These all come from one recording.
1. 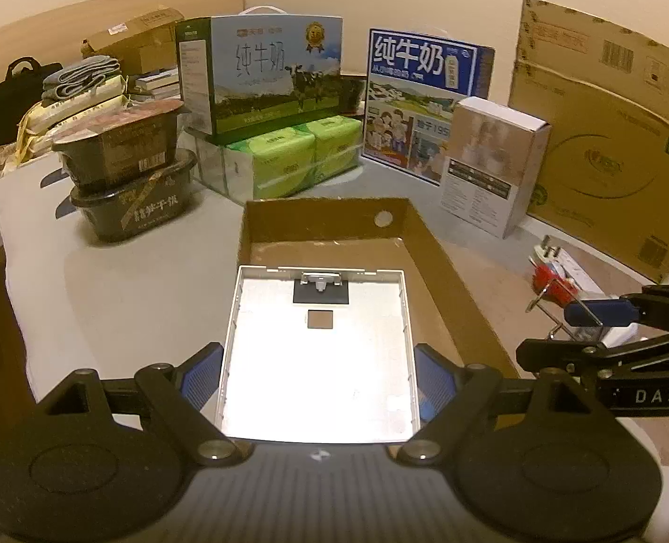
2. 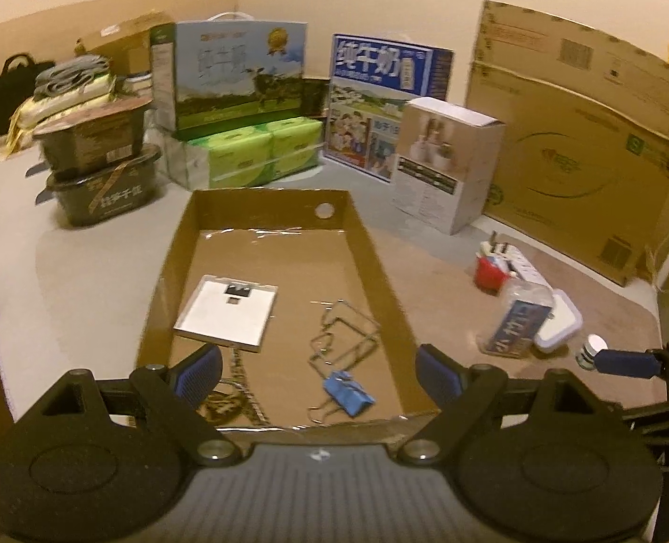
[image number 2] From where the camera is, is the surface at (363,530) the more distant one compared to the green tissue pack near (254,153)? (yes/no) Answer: No.
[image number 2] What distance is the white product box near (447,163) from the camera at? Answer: 48.6 cm.
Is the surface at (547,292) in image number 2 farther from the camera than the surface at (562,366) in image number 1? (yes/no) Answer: Yes.
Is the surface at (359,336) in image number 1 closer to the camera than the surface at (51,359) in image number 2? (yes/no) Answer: Yes.
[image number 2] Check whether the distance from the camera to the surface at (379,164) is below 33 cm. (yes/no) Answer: No.
